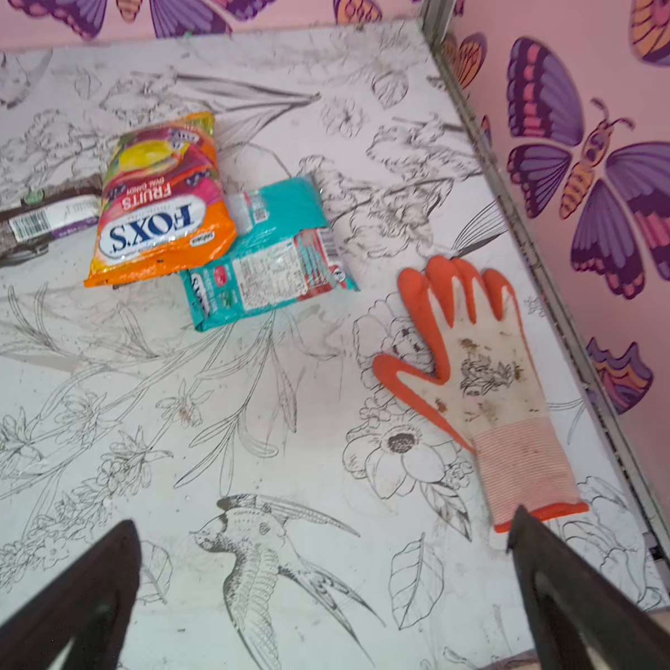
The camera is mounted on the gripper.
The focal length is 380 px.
The gripper is lined up with the dark brown bar at (x=31, y=224) once it moves 26.5cm to the left and 1.0cm up.
The forward offset of the teal packet at (x=268, y=261) from the gripper's fingertips along the approach axis is 26.8cm.
The fingertips would come level with the dark brown bar at (x=31, y=224) after a forward move of 29.1cm.
Relative to the jaws, the side-to-side position of the teal packet at (x=268, y=261) is 4.7cm to the left.
